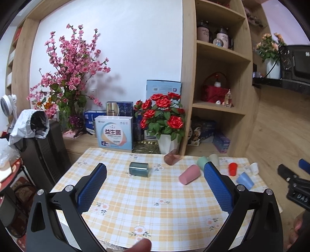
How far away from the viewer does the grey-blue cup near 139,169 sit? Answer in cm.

The depth is 55.9 centimeters.

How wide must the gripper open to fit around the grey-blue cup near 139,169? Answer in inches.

Close to 4.0 inches.

